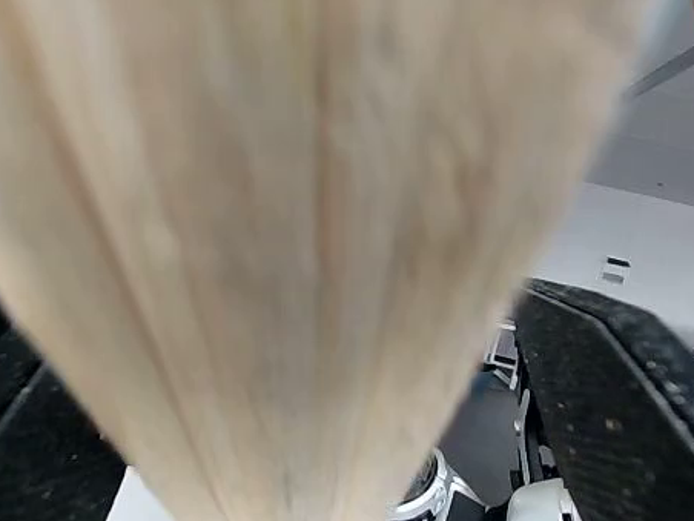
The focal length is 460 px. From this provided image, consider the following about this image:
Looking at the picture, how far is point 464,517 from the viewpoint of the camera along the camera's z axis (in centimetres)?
36.6

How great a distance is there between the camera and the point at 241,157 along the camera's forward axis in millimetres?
38

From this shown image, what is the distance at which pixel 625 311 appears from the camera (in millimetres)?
66

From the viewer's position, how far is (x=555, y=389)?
7.6 cm

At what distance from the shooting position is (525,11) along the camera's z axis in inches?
1.64

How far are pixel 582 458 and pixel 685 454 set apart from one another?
0.019 metres

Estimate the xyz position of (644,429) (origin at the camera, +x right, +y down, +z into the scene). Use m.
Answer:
(0.035, 0.020, 0.056)

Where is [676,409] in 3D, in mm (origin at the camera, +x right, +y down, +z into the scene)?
(36, 16, 53)

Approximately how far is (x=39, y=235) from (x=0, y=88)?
13mm

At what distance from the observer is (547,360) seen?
0.257ft

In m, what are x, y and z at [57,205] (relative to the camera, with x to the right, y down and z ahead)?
(-0.025, -0.005, 0.040)

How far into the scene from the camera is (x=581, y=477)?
69 mm

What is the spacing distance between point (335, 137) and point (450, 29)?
0.013 m

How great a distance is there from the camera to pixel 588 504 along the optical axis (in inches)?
2.66

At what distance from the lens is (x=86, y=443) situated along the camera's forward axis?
0.198 feet
